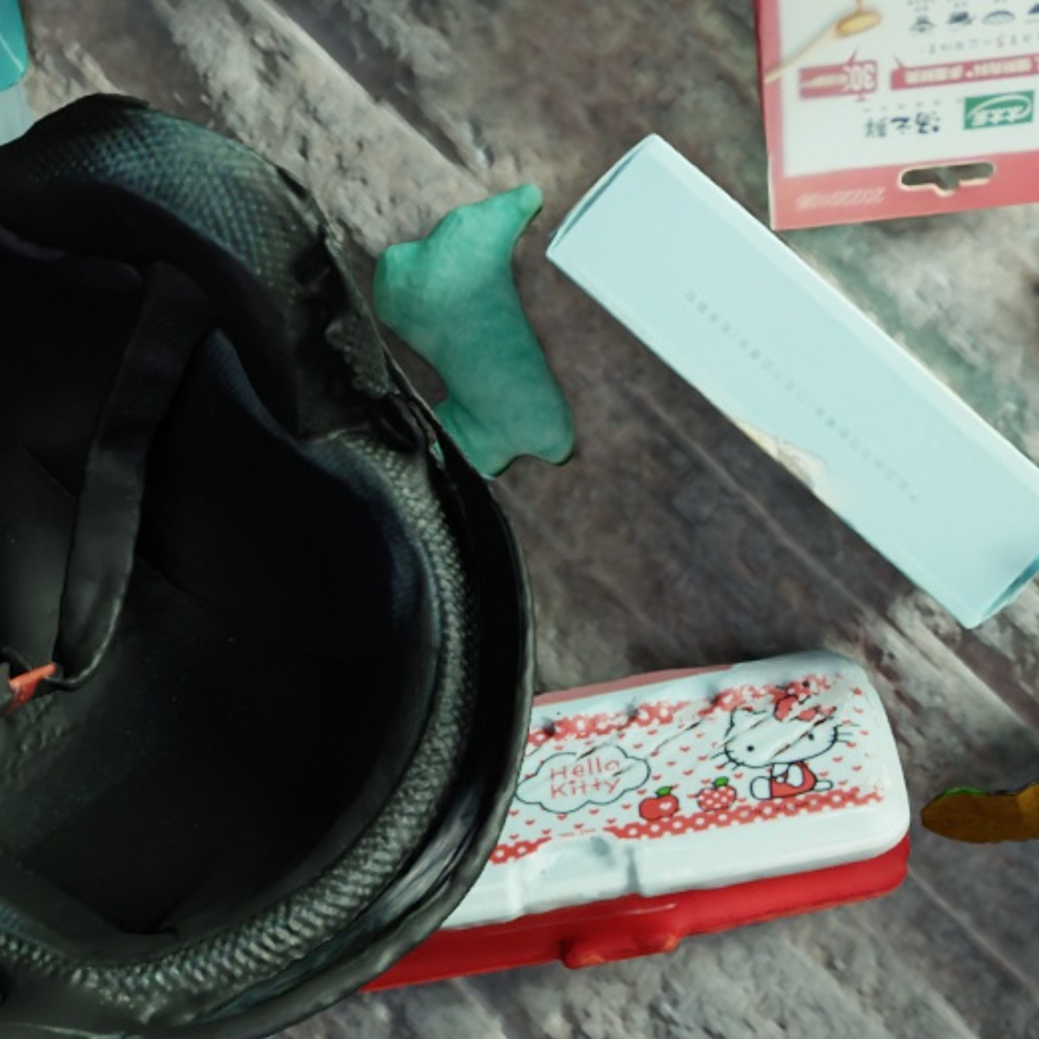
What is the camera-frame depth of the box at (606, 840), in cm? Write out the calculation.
Edges: (369, 985), (905, 877)
Physical size across the line of sight ≈ 17.2 cm
Apparent size = √((905 - 369)² + (985 - 877)²) = 547 px
Focal length ≈ 1830 px
Distance from the camera = focal length × physical size / apparent size = 1830 × 17.2 / 547 = 57.5 cm
